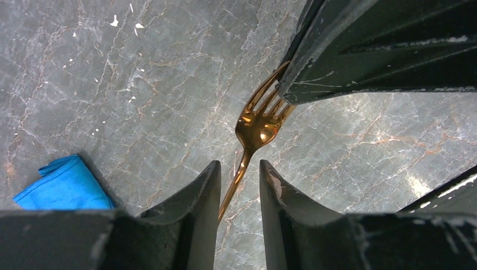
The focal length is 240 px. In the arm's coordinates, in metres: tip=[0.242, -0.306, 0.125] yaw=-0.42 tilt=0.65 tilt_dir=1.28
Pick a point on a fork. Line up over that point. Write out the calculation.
Fork: at (260, 122)
Where the gripper would land: (250, 128)
Error right in the image ≈ 0.013 m
Error up in the image ≈ 0.031 m
Image right, in the arm's axes = (cos(yaw), sin(yaw)) = (cos(-0.42), sin(-0.42)) = (0.913, -0.408)
Image up, in the arm's axes = (-sin(yaw), cos(yaw)) = (0.408, 0.913)
Move = error right * image right + error up * image up = 0.013 * (0.913, -0.408) + 0.031 * (0.408, 0.913) = (0.025, 0.023) m
Target = tip + move = (0.242, -0.306) + (0.025, 0.023) = (0.267, -0.283) m
Length of the move = sqrt(0.025^2 + 0.023^2) = 0.034 m
Lined up already (within 0.02 m)? 0.034 >= 0.02, so no
